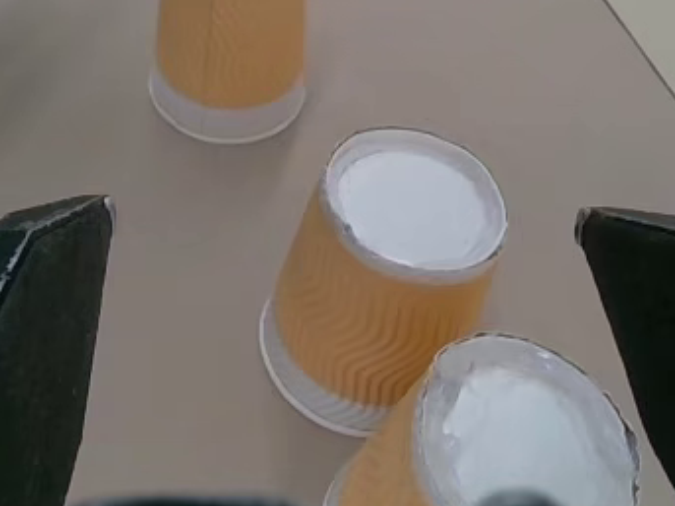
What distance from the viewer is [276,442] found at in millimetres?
254

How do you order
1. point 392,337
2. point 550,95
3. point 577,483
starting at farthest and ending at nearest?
point 550,95, point 392,337, point 577,483

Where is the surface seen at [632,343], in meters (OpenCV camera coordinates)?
(0.034, 0.010, 0.094)

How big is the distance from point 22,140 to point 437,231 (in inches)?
7.17

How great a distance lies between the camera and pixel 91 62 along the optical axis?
0.342 meters

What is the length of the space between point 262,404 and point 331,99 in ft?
0.512

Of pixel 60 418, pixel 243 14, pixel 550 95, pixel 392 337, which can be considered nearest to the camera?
pixel 60 418

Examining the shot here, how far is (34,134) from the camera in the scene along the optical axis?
312 millimetres

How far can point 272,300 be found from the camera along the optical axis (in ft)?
0.917

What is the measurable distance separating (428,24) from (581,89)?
0.086 m

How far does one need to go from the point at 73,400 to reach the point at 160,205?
22.6 centimetres

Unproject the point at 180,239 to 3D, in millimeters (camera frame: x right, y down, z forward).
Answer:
(-60, -6, 295)

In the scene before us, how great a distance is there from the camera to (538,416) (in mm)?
188

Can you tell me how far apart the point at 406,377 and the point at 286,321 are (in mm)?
43

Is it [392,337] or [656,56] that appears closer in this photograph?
[392,337]

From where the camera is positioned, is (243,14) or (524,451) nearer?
(524,451)

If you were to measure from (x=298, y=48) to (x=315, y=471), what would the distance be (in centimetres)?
17.2

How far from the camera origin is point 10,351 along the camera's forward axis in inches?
2.62

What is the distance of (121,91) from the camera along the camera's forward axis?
1.097 feet

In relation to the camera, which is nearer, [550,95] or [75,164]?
[75,164]

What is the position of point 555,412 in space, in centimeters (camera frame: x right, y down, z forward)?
(5.1, 3.7, 18.9)

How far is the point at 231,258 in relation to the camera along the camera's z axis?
0.294m

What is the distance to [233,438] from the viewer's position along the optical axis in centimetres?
25.2
